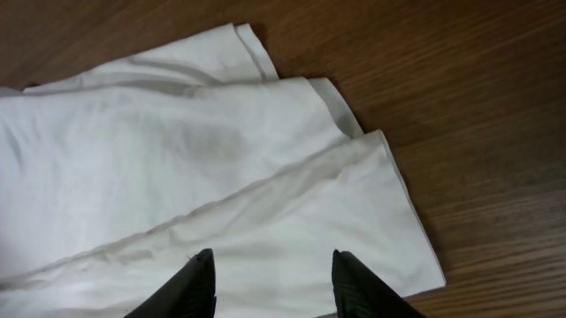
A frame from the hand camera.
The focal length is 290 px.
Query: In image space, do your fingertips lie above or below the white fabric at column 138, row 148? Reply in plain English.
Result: The fingertips appear below the white fabric at column 138, row 148 in the shot.
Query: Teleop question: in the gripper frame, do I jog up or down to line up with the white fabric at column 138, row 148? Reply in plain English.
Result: It's down.
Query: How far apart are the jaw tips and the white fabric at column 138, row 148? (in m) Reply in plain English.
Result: I'd put it at 0.20 meters.
